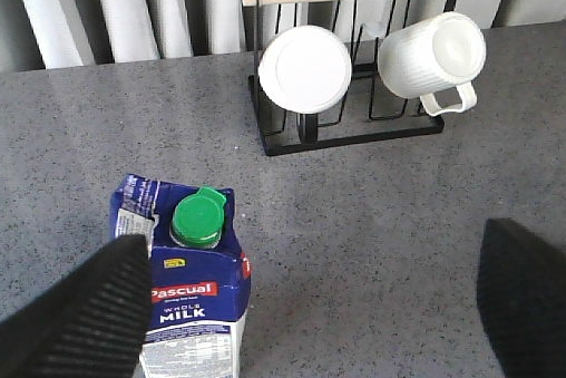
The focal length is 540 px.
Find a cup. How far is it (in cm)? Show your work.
Position in the image: (435, 56)
Opposite edges: (387, 86), (484, 50)
Apparent size = sqrt((484 - 387)^2 + (86 - 50)^2) = 103 px
Actual size: about 11.8 cm
Depth = focal length * actual size / apparent size = 540 * 11.8 / 103 = 61.9 cm
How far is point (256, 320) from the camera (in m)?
0.506
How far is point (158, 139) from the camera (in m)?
0.650
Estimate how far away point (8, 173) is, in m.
0.595
